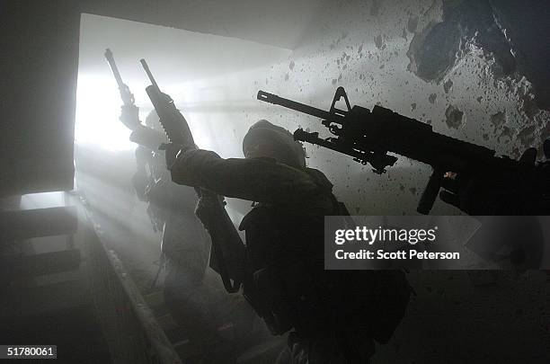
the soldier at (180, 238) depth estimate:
219 cm
